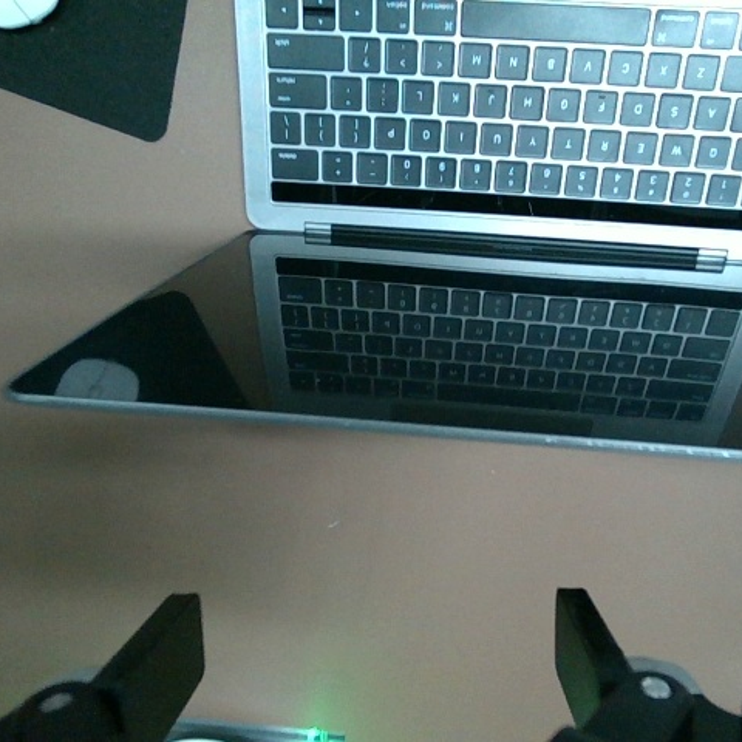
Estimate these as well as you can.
| lateral correction for the laptop located at (523, 207) | right |
| the laptop located at (523, 207) ahead of fingertips along the gripper's pointing direction | 175 millimeters |
